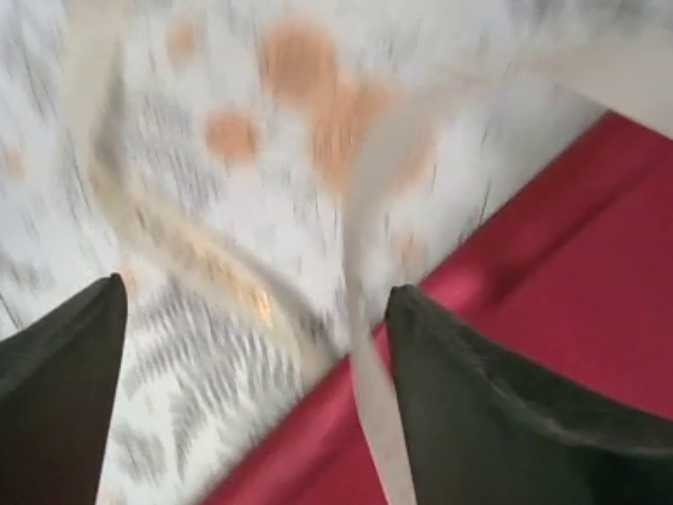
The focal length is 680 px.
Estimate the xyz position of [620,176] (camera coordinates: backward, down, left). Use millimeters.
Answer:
(-238, -26, -95)

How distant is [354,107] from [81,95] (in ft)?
0.398

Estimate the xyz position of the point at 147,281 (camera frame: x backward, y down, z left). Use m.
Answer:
(-0.285, 0.013, 0.081)

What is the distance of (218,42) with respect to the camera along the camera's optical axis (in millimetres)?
266

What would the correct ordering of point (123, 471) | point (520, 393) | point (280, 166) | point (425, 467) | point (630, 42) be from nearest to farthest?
point (520, 393), point (425, 467), point (630, 42), point (280, 166), point (123, 471)

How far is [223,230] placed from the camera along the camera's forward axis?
0.275 meters

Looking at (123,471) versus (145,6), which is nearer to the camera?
(145,6)

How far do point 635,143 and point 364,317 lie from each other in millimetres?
112

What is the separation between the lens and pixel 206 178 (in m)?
0.274

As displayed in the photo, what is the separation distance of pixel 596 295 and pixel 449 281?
0.049 metres

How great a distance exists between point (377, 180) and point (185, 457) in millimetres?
143

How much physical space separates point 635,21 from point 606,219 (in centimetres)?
6.7

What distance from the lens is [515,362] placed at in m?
0.101

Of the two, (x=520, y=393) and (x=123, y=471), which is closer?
(x=520, y=393)

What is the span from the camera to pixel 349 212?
10.33 inches

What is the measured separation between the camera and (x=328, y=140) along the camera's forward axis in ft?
0.856

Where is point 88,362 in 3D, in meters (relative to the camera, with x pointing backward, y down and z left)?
(-0.117, 0.019, 0.044)

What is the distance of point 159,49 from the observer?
10.72 inches

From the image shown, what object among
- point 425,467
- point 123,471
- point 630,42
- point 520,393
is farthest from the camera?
point 123,471

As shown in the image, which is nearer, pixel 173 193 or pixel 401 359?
pixel 401 359

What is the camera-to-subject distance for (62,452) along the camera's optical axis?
10.3cm

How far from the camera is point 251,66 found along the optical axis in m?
0.264

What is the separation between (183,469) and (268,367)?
6.1 centimetres
